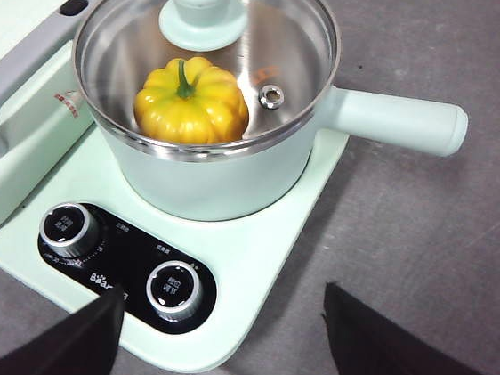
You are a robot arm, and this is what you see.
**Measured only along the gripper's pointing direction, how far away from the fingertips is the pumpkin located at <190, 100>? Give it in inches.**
~6.7in

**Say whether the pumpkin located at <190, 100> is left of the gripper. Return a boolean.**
true

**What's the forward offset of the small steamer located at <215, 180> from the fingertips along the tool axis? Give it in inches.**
~4.6in

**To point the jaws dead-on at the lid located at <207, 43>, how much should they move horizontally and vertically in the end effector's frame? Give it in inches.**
left: 0.3in and up: 2.9in

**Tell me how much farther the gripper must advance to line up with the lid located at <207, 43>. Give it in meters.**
~0.126m

